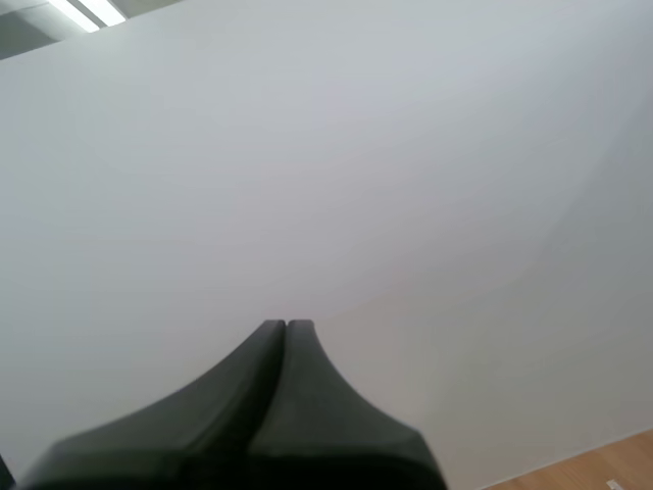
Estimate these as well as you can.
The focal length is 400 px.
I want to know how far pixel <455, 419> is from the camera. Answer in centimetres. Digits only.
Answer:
58.7
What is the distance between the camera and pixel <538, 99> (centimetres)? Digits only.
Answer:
51.9
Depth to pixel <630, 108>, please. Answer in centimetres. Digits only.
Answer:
53.4
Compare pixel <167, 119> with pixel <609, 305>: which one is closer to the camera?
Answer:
pixel <167, 119>
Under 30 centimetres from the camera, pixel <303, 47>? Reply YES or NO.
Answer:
NO.
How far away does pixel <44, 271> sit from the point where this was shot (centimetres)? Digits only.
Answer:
51.2
